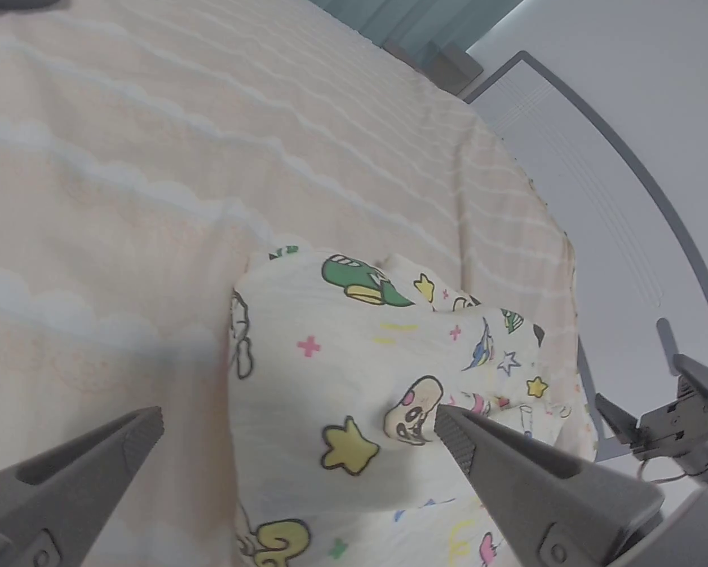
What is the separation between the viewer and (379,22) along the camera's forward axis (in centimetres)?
112.6

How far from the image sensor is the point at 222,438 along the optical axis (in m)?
0.104

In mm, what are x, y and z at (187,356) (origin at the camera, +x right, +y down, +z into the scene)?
(-68, 32, 108)

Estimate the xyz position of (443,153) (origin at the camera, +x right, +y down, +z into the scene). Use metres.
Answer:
(0.193, -0.264, 0.570)

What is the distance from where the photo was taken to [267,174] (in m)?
0.189

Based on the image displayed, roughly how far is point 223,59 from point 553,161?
1110 mm

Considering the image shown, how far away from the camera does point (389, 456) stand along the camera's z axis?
103 mm

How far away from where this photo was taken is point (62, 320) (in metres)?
0.076

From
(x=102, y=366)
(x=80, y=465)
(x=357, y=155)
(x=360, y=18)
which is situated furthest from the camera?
(x=360, y=18)

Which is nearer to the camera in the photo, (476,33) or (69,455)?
(69,455)

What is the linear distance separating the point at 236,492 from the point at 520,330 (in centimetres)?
27.0

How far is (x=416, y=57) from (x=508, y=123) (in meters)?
0.695

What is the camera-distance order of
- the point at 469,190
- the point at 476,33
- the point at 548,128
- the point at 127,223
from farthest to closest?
the point at 476,33
the point at 548,128
the point at 469,190
the point at 127,223

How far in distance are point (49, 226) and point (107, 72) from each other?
0.137m

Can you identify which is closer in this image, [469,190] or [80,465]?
[80,465]

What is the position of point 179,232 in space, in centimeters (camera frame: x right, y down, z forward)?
(-8.5, -2.5, 12.6)

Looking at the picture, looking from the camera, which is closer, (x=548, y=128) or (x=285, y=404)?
(x=285, y=404)

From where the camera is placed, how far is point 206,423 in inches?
4.03

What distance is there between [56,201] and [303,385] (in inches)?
5.32

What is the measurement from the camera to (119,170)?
0.371ft

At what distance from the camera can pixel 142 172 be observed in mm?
122

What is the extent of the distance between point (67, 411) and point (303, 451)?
8.6 cm

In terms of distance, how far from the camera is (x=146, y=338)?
9.9cm
